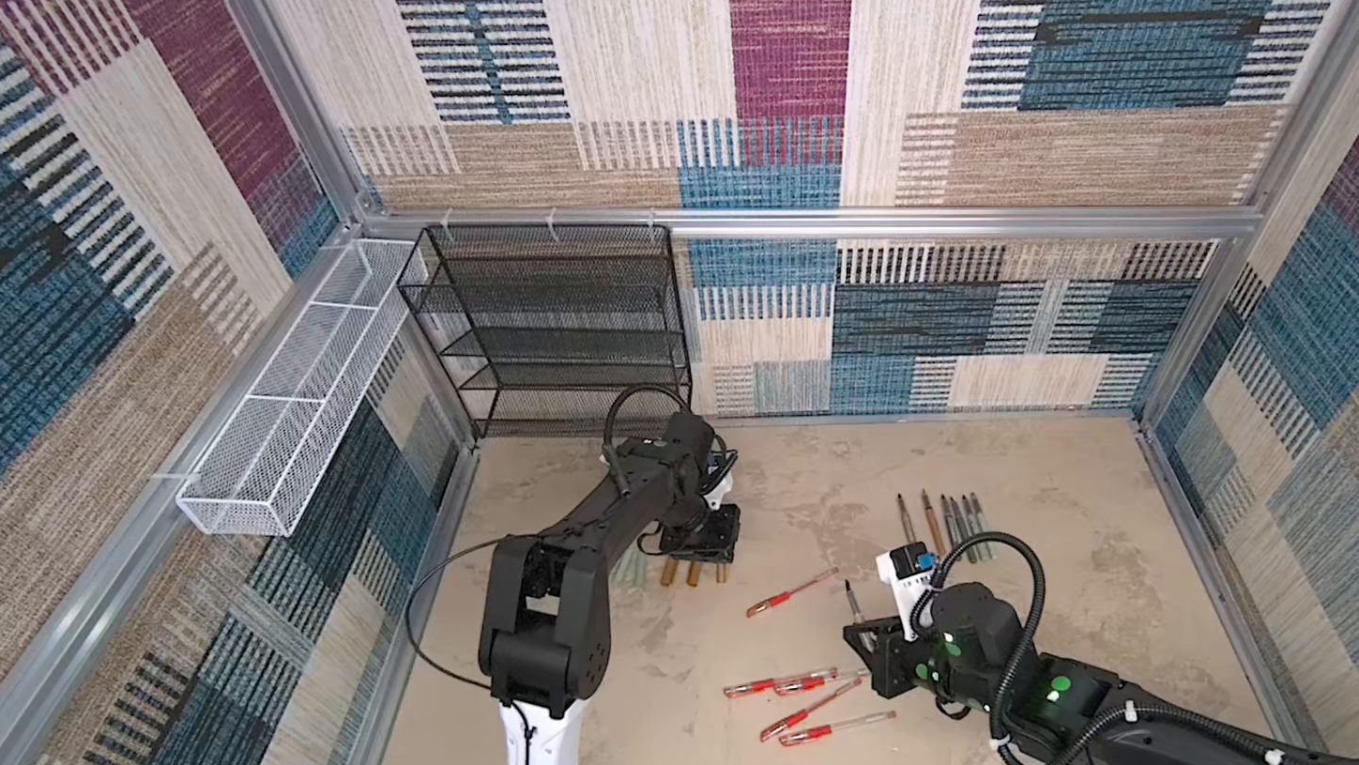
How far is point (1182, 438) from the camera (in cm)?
118.1
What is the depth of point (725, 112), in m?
0.860
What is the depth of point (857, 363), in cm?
118.5
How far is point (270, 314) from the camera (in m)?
0.799
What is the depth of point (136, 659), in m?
0.631
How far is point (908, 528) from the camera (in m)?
1.074
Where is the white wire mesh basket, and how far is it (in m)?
(253, 473), 0.713 m
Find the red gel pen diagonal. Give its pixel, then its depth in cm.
(796, 717), 89.7 cm
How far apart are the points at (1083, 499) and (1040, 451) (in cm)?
11.5
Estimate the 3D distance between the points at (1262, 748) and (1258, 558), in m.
0.616
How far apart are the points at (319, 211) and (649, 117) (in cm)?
43.5
